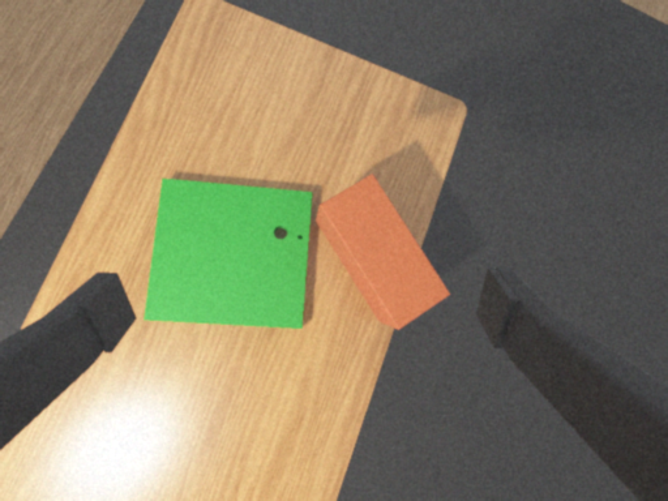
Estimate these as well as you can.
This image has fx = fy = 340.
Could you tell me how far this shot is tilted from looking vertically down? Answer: 9 degrees.
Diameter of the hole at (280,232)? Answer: 1 cm.
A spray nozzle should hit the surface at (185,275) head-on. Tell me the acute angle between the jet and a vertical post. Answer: 0 degrees.
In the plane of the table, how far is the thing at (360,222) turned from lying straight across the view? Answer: 58 degrees.
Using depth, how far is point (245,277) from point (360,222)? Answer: 10 cm.
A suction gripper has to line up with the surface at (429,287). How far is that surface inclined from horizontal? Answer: 0 degrees.
